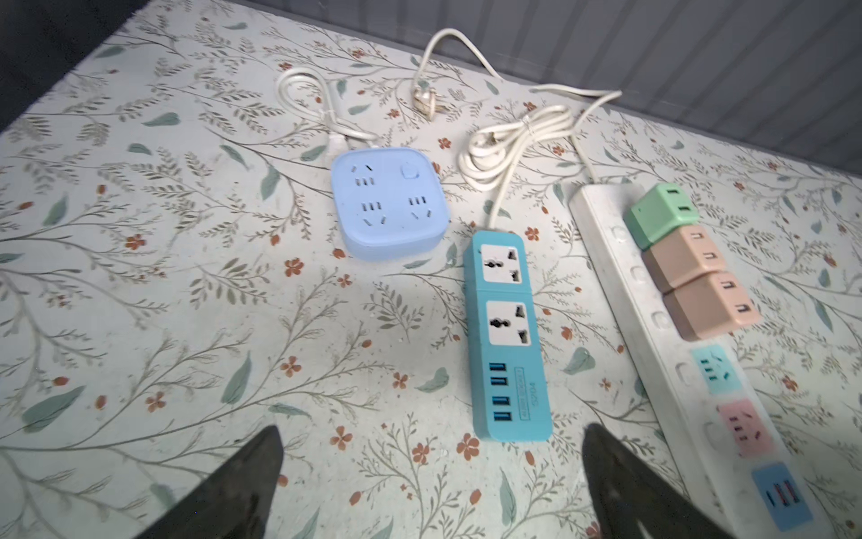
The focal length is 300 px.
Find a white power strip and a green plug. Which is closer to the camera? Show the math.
White power strip: at (743, 481), depth ~ 21.8 cm
Green plug: at (666, 210), depth ~ 26.2 cm
Depths: 21.8 < 26.2
Closer to the camera: white power strip
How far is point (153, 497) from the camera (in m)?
0.188
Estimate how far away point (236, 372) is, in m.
0.224
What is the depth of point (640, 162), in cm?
39.7
